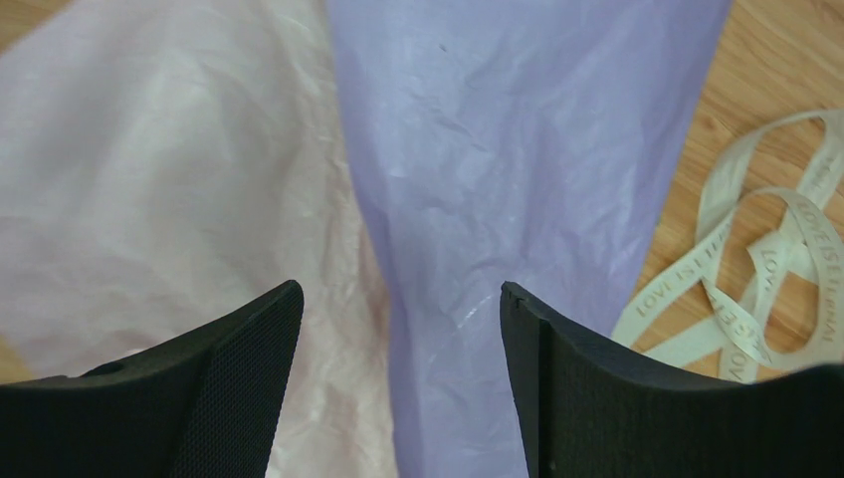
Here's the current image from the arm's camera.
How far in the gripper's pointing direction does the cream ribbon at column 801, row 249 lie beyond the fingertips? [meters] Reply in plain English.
To be level with the cream ribbon at column 801, row 249, the gripper must still advance 0.129 meters.
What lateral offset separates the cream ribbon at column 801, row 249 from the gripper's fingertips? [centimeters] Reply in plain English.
Taken left-right from the claw, the cream ribbon at column 801, row 249 is located 31.0 centimeters to the right.
